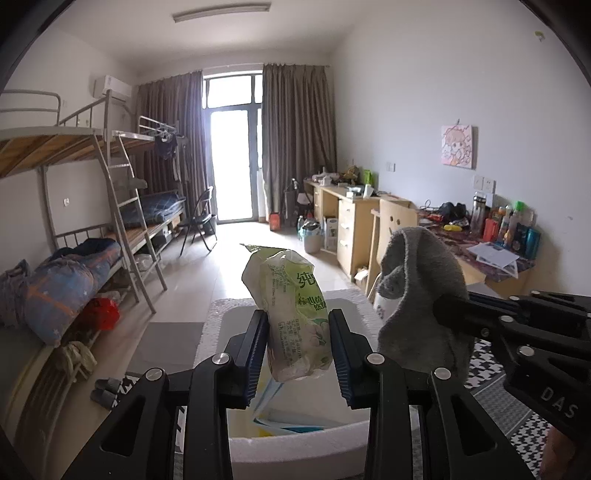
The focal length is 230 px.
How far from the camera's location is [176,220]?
2936mm

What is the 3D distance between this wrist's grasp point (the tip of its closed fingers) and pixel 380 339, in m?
0.06

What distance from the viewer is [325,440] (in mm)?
104

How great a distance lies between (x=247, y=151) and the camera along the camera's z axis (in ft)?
11.14

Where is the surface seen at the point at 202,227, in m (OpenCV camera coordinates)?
(-1.362, -0.438, 3.079)

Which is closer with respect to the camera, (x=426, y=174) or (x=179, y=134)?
(x=426, y=174)

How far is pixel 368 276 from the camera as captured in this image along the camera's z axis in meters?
1.62

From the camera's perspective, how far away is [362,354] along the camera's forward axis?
82 mm

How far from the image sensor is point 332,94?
3.05 meters

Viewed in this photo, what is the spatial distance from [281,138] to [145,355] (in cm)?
355.8

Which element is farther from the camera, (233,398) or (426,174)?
(426,174)

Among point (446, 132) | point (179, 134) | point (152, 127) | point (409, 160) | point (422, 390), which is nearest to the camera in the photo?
point (422, 390)

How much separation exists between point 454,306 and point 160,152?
295.6 centimetres

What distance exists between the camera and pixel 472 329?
0.09 m

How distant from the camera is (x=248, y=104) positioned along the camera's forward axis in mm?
3071

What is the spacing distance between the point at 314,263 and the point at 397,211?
1.40 m

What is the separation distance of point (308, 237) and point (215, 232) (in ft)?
4.71

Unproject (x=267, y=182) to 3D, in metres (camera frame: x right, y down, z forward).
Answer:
(-0.463, -1.182, 3.459)

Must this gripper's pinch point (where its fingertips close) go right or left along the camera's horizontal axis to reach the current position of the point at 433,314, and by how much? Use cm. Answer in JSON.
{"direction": "right", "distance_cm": 8.1}

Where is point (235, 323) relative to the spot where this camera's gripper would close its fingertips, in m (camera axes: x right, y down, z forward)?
(-0.065, 0.035, 0.097)

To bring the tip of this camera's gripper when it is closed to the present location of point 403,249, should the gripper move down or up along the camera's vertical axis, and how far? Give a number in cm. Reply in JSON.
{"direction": "up", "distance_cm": 4.0}

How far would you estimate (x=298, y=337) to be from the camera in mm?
101

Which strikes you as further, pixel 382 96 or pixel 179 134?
pixel 179 134

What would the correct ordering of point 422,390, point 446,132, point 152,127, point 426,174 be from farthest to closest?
point 152,127, point 426,174, point 446,132, point 422,390

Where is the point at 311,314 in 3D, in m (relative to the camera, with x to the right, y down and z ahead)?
(0.007, 0.028, 0.110)

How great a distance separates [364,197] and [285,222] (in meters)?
1.75

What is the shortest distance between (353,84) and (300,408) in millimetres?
3401
